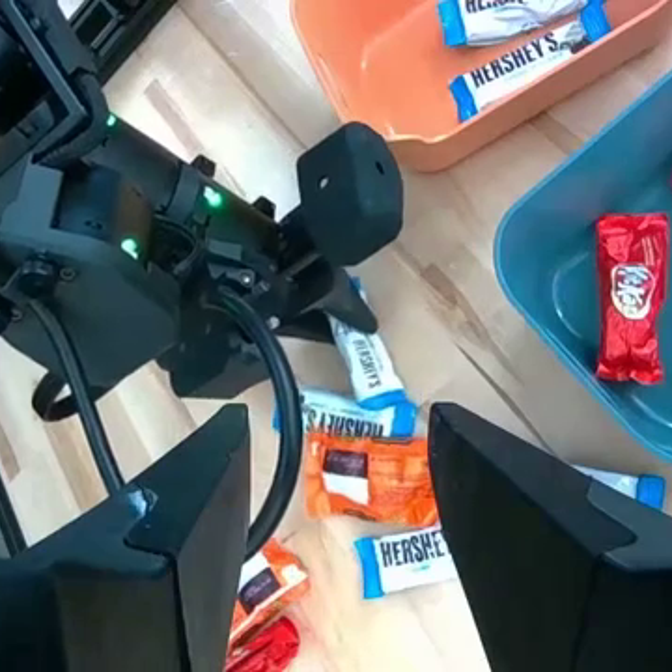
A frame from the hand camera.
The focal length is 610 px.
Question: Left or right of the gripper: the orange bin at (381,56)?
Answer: Right

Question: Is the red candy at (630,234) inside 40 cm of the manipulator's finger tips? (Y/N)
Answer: Y

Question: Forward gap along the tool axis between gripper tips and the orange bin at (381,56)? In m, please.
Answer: 0.359 m

